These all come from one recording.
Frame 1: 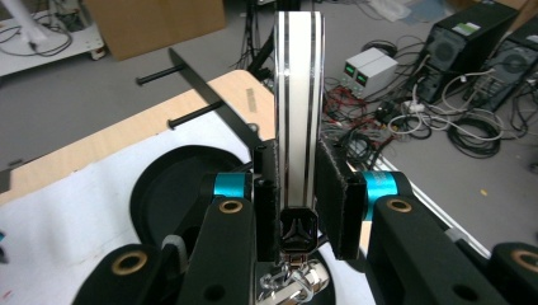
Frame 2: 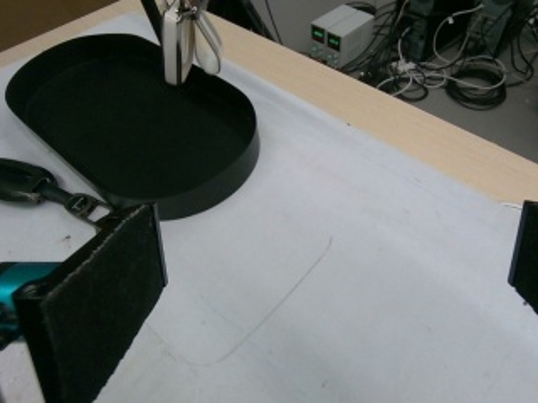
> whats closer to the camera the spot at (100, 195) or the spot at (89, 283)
The spot at (89, 283)
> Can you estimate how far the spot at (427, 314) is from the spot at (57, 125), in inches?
15.2 inches
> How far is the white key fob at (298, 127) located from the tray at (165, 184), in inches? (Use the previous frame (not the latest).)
13.2 inches
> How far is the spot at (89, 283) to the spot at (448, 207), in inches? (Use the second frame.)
10.7 inches
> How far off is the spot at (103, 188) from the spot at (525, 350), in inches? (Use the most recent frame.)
12.2 inches
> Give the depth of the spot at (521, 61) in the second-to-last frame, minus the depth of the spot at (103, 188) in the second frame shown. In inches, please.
32.2 inches
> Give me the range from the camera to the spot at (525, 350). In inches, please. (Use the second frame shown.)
8.3 inches
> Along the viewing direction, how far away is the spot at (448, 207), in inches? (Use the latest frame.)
10.9 inches
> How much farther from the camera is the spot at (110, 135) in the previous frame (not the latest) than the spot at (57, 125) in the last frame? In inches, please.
3.4 inches
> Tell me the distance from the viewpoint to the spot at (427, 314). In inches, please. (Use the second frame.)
9.0 inches
